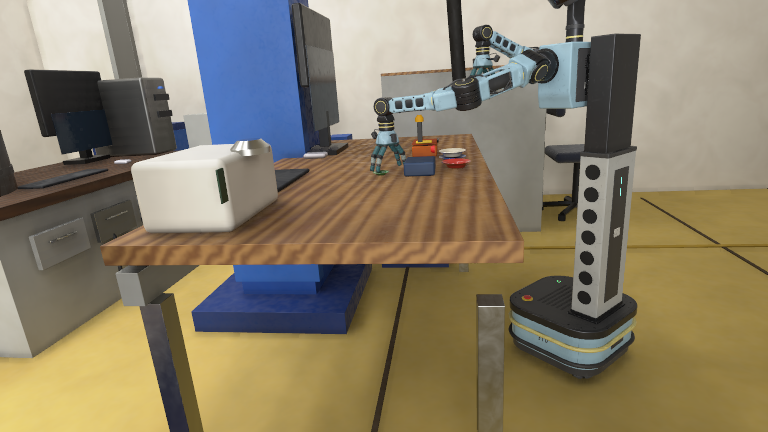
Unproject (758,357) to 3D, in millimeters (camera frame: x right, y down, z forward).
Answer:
(1566, 592, 1853)

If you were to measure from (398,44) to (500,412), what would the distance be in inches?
154.04

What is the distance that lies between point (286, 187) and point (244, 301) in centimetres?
109.8

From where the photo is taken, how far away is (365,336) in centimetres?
219.8

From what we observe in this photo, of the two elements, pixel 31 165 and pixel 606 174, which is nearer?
pixel 606 174

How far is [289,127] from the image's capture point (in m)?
2.15

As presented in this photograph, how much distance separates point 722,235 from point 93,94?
188.72 inches

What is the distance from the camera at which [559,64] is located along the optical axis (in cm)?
156.1

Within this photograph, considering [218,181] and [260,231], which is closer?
[218,181]

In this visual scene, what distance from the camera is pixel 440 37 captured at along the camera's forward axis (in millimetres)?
4266

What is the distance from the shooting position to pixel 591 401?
5.471 ft

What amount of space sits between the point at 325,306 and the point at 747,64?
437.2 cm

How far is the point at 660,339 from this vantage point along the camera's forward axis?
2.02 m

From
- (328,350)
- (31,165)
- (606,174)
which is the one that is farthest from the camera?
(31,165)

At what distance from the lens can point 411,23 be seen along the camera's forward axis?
4264mm

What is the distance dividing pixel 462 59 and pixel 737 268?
83.81 inches

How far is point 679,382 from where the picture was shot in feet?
5.70

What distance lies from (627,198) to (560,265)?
1242 mm

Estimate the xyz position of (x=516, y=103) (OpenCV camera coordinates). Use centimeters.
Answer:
(97.2, -82.5, 325.1)

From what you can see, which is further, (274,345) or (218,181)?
(274,345)

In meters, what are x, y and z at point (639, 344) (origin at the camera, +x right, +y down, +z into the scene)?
(1.149, 0.578, 1.992)

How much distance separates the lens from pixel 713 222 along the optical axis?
345.7 centimetres

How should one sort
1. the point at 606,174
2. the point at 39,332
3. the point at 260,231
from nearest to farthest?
the point at 260,231 → the point at 606,174 → the point at 39,332
